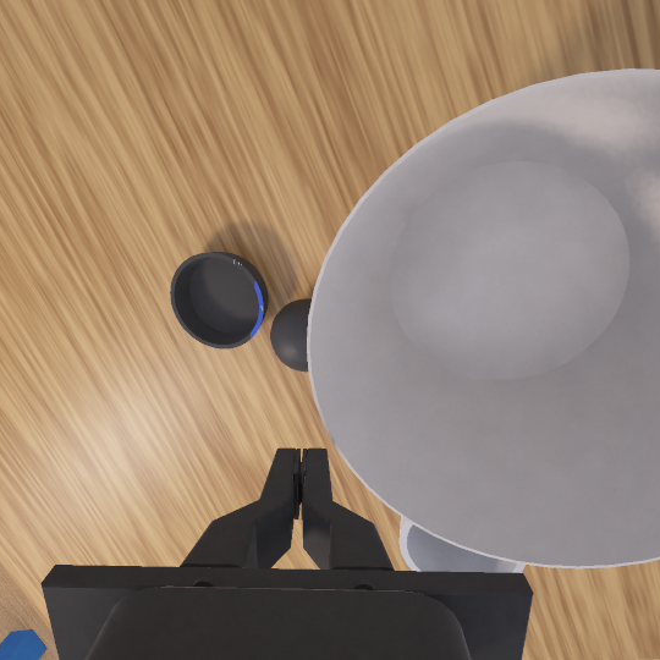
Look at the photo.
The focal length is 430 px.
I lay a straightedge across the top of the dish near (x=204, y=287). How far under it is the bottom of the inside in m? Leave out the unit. 0.014
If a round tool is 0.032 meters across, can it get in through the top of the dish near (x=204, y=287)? yes
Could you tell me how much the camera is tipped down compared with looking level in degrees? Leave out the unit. 66
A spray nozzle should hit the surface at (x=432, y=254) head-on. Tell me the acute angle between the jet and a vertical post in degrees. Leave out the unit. 0
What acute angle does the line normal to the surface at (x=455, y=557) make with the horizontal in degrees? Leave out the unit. 1
